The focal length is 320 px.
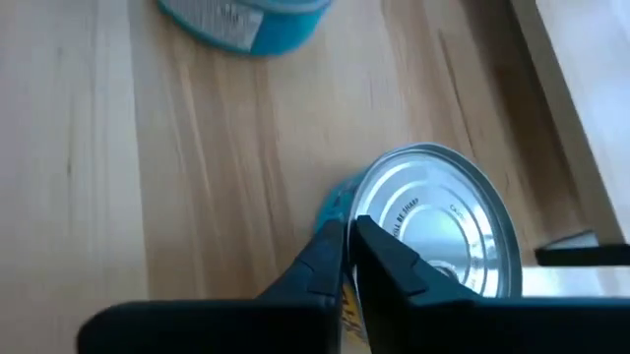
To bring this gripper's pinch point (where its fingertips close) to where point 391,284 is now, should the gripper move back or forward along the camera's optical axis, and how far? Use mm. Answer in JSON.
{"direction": "back", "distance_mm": 44}

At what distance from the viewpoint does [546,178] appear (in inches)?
7.33

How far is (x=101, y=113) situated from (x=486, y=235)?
0.14 metres

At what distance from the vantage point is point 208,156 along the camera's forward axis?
10.5 centimetres

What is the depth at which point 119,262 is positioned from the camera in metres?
0.09

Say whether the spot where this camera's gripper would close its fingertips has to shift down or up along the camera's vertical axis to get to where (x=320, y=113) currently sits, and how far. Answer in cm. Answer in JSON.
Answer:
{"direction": "up", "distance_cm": 4.4}

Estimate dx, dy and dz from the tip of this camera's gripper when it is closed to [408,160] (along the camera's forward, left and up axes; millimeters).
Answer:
(14, -23, 25)

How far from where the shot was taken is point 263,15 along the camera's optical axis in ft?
0.39

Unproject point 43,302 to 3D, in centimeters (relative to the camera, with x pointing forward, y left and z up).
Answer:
(8.0, 7.0, -3.1)

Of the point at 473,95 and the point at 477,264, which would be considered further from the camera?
the point at 473,95

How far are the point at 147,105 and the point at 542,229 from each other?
0.20 metres

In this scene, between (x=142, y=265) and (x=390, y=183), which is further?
(x=390, y=183)

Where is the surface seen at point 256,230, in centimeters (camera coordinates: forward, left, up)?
(10.7, 2.2, -1.8)

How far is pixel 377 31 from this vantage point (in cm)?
15.0

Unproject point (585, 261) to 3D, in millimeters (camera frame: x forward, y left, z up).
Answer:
(171, -143, -45)

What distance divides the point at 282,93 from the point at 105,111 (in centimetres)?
5.7

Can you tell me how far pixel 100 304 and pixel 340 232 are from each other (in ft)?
0.22

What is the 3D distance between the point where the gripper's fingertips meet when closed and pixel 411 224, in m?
0.03

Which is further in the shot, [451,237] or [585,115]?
[585,115]

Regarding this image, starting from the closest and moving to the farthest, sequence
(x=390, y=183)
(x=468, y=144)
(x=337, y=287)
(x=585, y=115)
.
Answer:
(x=337, y=287) < (x=390, y=183) < (x=468, y=144) < (x=585, y=115)

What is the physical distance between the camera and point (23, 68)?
0.287 feet

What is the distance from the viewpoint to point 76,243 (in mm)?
85

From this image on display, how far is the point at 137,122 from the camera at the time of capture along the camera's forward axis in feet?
0.32

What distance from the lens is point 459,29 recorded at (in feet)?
0.58

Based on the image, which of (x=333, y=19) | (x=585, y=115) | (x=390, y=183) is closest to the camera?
(x=390, y=183)

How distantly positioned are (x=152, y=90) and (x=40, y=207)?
0.04 m

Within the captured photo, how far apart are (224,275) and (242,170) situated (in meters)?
0.03
